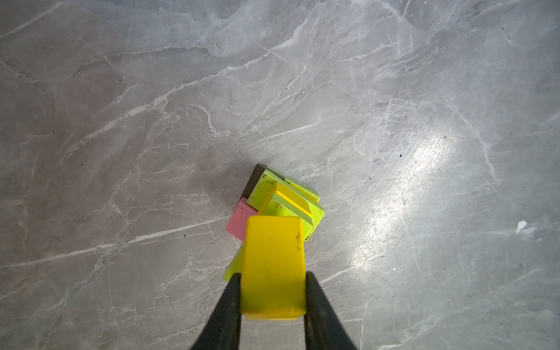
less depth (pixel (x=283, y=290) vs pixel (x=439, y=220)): pixel (x=283, y=290)
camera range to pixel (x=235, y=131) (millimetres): 204
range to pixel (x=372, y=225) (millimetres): 206
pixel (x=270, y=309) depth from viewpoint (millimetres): 80
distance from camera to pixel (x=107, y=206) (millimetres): 226
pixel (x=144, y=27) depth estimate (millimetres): 196
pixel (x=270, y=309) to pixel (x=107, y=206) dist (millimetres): 238
